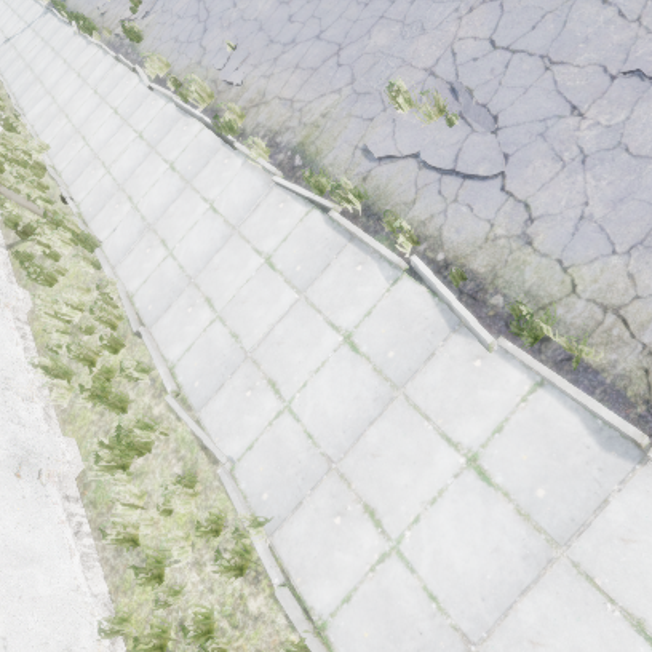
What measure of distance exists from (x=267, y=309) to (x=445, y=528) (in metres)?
3.53

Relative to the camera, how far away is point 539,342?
4460mm

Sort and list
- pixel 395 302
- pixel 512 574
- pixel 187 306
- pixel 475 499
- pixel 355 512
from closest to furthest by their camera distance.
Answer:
pixel 512 574, pixel 475 499, pixel 355 512, pixel 395 302, pixel 187 306

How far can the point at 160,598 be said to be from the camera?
568 cm

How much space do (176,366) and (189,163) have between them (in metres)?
4.16

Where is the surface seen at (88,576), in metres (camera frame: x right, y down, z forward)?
(-2.69, 2.88, 6.15)

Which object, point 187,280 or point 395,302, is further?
point 187,280

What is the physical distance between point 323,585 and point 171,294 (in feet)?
16.2

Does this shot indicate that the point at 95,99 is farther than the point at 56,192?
Yes

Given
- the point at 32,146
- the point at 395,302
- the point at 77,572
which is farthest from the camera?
the point at 32,146

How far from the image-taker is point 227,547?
5.46m

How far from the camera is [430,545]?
427 centimetres

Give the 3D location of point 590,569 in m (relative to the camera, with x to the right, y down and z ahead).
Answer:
(1.91, 1.76, 3.51)

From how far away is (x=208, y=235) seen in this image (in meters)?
8.15

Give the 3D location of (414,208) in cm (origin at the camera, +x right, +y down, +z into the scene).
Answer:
(107, -139, 599)

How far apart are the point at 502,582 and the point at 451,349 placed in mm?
2076

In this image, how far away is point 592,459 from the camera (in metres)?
3.83

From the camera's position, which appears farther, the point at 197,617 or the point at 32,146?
the point at 32,146

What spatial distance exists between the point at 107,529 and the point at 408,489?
411cm

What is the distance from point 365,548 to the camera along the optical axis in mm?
4594

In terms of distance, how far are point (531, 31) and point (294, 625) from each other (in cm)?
707

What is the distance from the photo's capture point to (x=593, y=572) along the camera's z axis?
3486 mm

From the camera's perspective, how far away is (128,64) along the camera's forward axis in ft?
42.5
